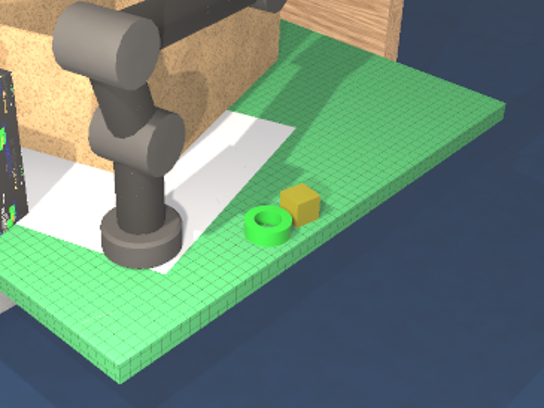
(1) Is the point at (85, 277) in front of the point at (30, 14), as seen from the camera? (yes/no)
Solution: yes
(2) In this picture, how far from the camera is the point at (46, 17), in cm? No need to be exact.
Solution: 134 centimetres
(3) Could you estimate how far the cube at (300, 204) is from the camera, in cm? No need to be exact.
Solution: 106 centimetres
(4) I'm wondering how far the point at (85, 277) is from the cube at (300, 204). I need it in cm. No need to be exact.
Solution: 26 centimetres
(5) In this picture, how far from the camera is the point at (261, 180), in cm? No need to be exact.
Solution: 116 centimetres
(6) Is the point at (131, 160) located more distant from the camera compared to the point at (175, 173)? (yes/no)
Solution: no
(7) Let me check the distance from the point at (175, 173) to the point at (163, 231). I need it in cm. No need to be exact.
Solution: 17 centimetres
